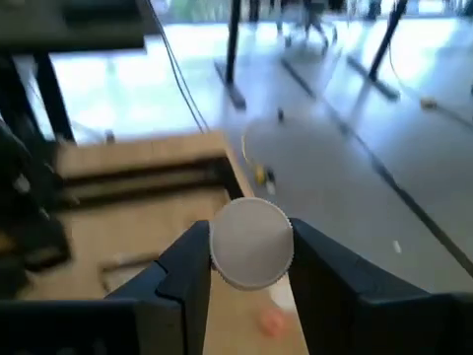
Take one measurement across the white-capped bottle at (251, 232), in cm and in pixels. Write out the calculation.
Physical size ~ 2.8 cm
Opposite edges: (251, 197), (251, 290)
Size in the image = 290 - 197 = 93 px
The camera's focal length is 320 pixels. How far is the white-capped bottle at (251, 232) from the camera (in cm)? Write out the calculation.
Distance = focal length * physical size / size in the image = 320 * 2.8 / 93 = 9.6 cm
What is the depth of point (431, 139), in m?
2.217
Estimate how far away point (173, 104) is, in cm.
232.1
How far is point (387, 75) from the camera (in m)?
2.834
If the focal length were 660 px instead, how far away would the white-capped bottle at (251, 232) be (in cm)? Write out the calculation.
Distance = focal length * physical size / size in the image = 660 * 2.8 / 93 = 19.9 cm
